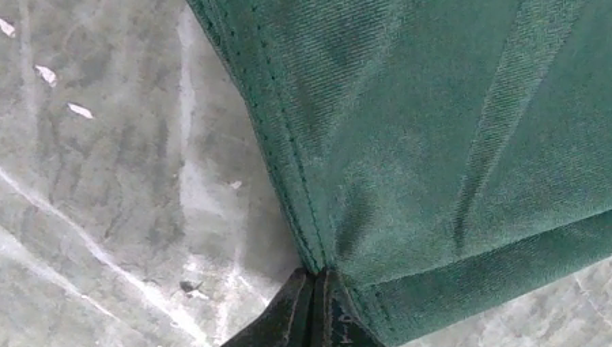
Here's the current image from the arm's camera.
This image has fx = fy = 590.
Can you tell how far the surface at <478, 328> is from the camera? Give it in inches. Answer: 6.8 inches, roughly.
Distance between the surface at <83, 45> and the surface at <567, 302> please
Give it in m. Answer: About 0.151 meters apart.
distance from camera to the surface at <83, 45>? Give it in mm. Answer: It's 114 millimeters away.
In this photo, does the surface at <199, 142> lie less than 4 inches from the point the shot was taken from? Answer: no
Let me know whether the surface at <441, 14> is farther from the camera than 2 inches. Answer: yes
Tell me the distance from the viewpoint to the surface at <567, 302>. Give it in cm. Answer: Roughly 17.5 centimeters from the viewpoint.
